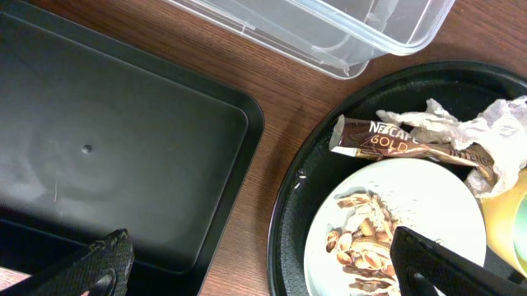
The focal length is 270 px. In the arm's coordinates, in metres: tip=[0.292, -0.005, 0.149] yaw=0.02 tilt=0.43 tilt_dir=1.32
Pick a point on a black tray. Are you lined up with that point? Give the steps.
Black tray: at (465, 85)
Going straight down, the gripper lands at: (243, 178)
Gap right in the picture ≈ 0.232 m
Gap up in the picture ≈ 0.092 m
Picture right, in the arm's axes = (cos(yaw), sin(yaw)) = (cos(0.02), sin(0.02)) = (1.000, 0.020)
Picture up, in the arm's axes = (-sin(yaw), cos(yaw)) = (-0.020, 1.000)
Move = gap right × picture right + gap up × picture up = 0.232 × (1.000, 0.020) + 0.092 × (-0.020, 1.000) = (0.230, 0.097) m
Goal = tip + move = (0.292, -0.005) + (0.230, 0.097) = (0.522, 0.092) m
Length of the move = √(0.230² + 0.097²) = 0.250 m
Lined up (within 0.02 m)? 0.250 ≥ 0.02, so no
